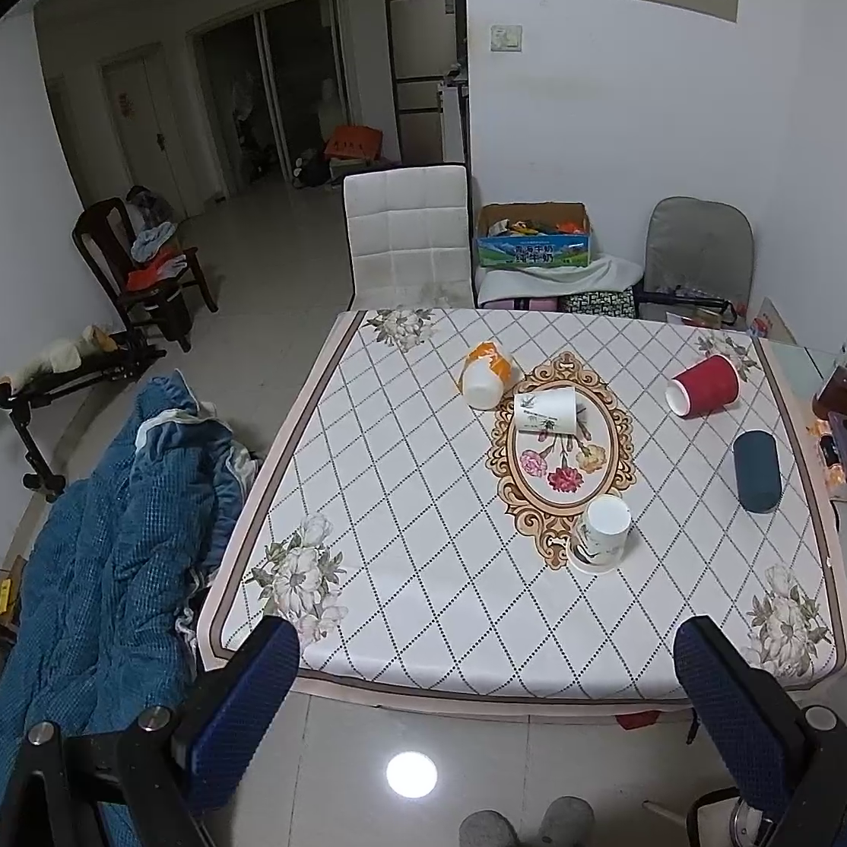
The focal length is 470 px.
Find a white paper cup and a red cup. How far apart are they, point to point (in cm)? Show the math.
White paper cup: at (546, 410), depth ≈ 64.3 cm
Red cup: at (706, 386), depth ≈ 65.7 cm
Gap across the image ≈ 26.4 cm
Depth gap = 65.7 - 64.3 = 1.4 cm
Total distance = √(gap across the image² + depth gap²) = √(26.4² + 1.4²) = 26.4 cm
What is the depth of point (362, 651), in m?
0.50
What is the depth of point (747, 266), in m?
1.28
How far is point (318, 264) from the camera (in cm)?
251.1
